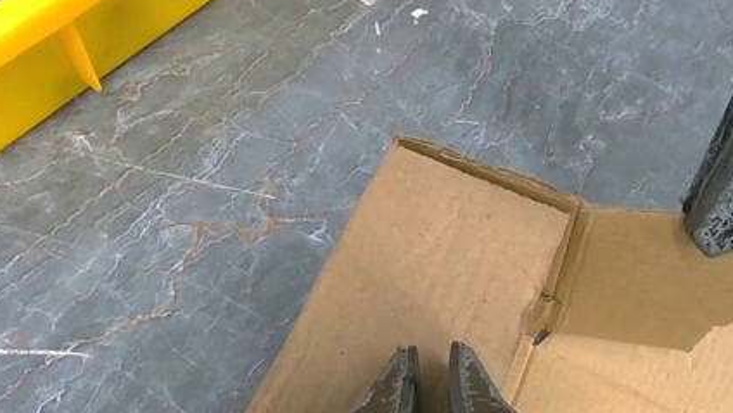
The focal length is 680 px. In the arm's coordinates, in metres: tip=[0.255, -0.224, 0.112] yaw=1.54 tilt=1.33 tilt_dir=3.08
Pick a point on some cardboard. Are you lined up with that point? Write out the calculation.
Cardboard: pixel (607, 329)
Going straight down, the gripper lands at: (430, 371)
Gap right in the image ≈ 0.065 m
Gap up in the image ≈ 0.035 m
Image right, in the arm's axes = (cos(yaw), sin(yaw)) = (cos(1.54), sin(1.54)) = (0.031, 1.000)
Image up, in the arm's axes = (-sin(yaw), cos(yaw)) = (-1.000, 0.031)
Move = gap right · image right + gap up · image up = 0.065 · (0.031, 1.000) + 0.035 · (-1.000, 0.031) = (-0.033, 0.066) m
New position = tip + move = (0.255, -0.224) + (-0.033, 0.066) = (0.222, -0.158) m
Distance to move = √((-0.033)² + 0.066²) = 0.074 m
Lined up (within 0.02 m)? 0.074 ≥ 0.02, so no
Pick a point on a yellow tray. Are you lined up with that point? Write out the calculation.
Yellow tray: pixel (4, 69)
Going straight down, the gripper lands at: (430, 371)
Gap right in the image ≈ -0.140 m
Gap up in the image ≈ 0.115 m
Image right, in the arm's axes = (cos(yaw), sin(yaw)) = (cos(1.54), sin(1.54)) = (0.031, 1.000)
Image up, in the arm's axes = (-sin(yaw), cos(yaw)) = (-1.000, 0.031)
Move = gap right · image right + gap up · image up = -0.140 · (0.031, 1.000) + 0.115 · (-1.000, 0.031) = (-0.119, -0.136) m
New position = tip + move = (0.255, -0.224) + (-0.119, -0.136) = (0.136, -0.360) m
Distance to move = √((-0.119)² + (-0.136)²) = 0.181 m
Lined up (within 0.02 m)? 0.181 ≥ 0.02, so no
